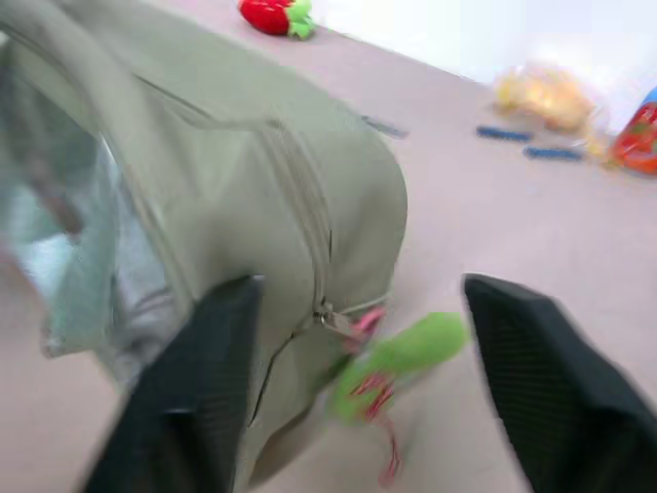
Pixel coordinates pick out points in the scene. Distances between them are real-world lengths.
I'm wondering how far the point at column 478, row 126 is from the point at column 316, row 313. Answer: It comes to 0.430 metres.
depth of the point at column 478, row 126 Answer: 0.479 metres from the camera.
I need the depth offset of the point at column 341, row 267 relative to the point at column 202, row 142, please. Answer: 0.027 metres farther.
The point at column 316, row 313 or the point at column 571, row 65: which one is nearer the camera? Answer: The closer one is the point at column 316, row 313.
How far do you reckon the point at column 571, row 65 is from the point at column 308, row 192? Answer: I'd say 0.559 metres.
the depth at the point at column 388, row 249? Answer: Its depth is about 0.157 metres.
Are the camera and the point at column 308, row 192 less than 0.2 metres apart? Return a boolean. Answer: True
